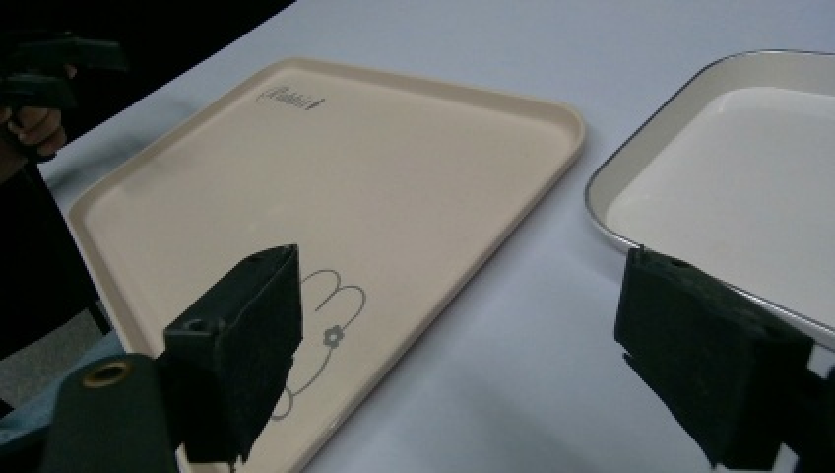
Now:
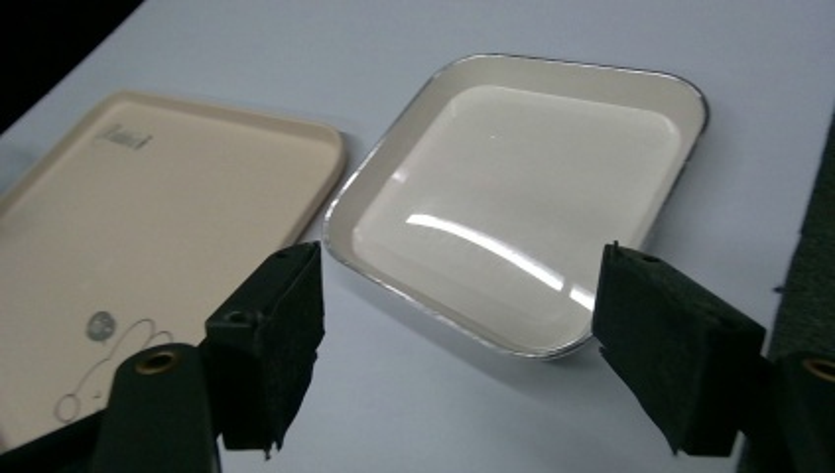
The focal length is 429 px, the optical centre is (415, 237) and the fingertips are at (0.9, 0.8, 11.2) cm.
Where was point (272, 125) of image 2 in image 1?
[484, 101]
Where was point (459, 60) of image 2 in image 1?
[741, 54]
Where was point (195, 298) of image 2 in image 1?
[391, 256]
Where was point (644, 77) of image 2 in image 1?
out of view
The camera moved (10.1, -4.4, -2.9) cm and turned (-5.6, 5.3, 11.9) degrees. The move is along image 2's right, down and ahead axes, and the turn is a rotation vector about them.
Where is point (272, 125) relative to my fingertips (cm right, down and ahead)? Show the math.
Match in image 1: (484, 101)
Lens distortion: small
With the camera's turn undone = (484, 101) rotated by (5.6, -5.3, -11.9) degrees = (411, 47)
Shift in x = 411 - 272 = 139 px
Pixels from centre = 411 - 415 = -4 px
Depth = (focal length * move right - pixels from centre * move ahead) / shift = (429 * 10.1 - (-4) * (-2.9)) / 139 = (4332.9 - 11.6) / 139 = 4321.3 / 139 = 31.1 cm
Right of the camera = (x - centre x) * depth / focal length = (272 - 415) * 31.1 / 429 = -10.4 cm
Down from the camera = (y - centre y) * depth / focal length = (125 - 237) * 31.1 / 429 = -8.1 cm
From the fingertips = (right, down, depth) - fingertips = (-10.4, -8.1, 31.1) - (0.9, 0.8, 11.2) = (-11.3, -8.9, 19.9) cm
Between the fingers? no
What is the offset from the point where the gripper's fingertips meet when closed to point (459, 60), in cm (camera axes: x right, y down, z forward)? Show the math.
Match in image 1: (741, 54)
Lens distortion: small
With the camera's turn undone = (741, 54) rotated by (5.6, -5.3, -11.9) degrees = (650, -45)
Shift in x = 650 - 459 = 191 px
Pixels from centre = 650 - 415 = 235 px
Depth = (focal length * move right - pixels from centre * move ahead) / shift = (429 * 10.1 - 235 * (-2.9)) / 191 = (4332.9 - (-681.5)) / 191 = 5014.4 / 191 = 26.3 cm
Right of the camera = (x - centre x) * depth / focal length = (459 - 415) * 26.3 / 429 = 2.7 cm
Down from the camera = (y - centre y) * depth / focal length = (60 - 237) * 26.3 / 429 = -10.9 cm
From the fingertips = (right, down, depth) - fingertips = (2.7, -10.9, 26.3) - (0.9, 0.8, 11.2) = (1.8, -11.7, 15.1) cm
Between the fingers? no
